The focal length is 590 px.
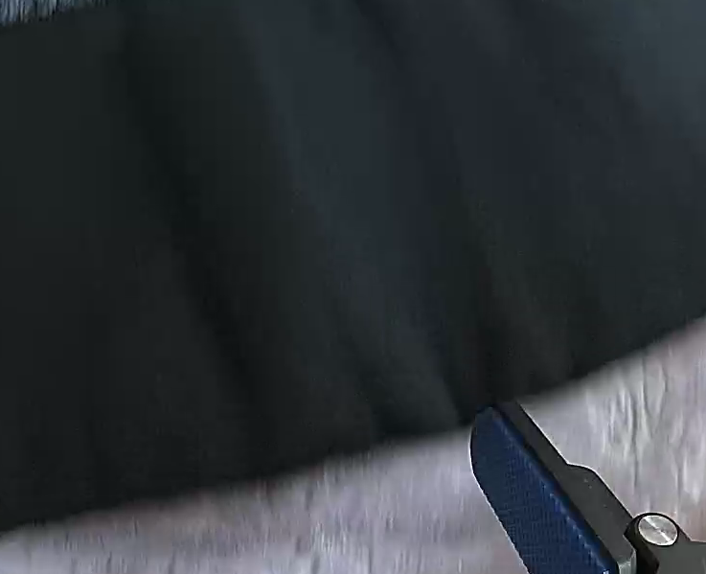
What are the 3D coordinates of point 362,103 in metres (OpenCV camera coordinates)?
(0.004, -0.054, 0.170)

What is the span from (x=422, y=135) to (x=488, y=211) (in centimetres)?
3.0

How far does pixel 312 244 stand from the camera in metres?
0.165

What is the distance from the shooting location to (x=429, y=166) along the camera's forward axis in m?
0.173

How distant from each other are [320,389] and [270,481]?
3.2 cm

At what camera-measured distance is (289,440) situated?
16.5 centimetres

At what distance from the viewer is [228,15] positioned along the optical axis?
0.165 metres

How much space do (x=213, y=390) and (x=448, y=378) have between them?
68mm

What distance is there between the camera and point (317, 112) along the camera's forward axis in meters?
0.168

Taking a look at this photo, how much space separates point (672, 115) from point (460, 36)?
87mm

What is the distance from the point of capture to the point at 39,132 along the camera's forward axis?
15.4 cm

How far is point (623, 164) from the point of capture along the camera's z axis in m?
0.184

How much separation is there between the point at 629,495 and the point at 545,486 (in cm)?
12.7

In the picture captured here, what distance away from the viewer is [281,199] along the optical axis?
16.5 centimetres

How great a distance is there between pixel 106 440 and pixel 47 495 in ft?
0.097

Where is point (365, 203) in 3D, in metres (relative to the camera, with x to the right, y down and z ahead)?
(0.004, -0.024, 0.168)

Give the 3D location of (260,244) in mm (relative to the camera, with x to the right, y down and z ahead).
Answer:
(-26, -12, 163)

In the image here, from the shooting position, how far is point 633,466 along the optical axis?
7.37 inches
